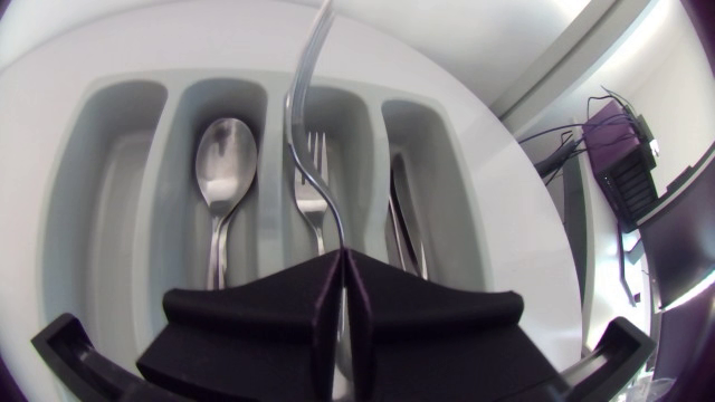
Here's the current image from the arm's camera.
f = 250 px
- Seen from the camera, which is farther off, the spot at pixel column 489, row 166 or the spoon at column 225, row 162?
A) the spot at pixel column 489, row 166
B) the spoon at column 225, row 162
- A) the spot at pixel column 489, row 166
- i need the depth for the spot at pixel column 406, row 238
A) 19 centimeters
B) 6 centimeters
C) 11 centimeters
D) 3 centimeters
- A) 19 centimeters
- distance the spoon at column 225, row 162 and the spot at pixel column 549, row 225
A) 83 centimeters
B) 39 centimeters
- B) 39 centimeters
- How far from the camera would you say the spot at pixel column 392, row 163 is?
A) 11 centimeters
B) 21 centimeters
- B) 21 centimeters
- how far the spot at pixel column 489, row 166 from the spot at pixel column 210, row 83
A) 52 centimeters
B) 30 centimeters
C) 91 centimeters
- B) 30 centimeters
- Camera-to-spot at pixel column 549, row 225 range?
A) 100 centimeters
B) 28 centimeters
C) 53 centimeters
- B) 28 centimeters
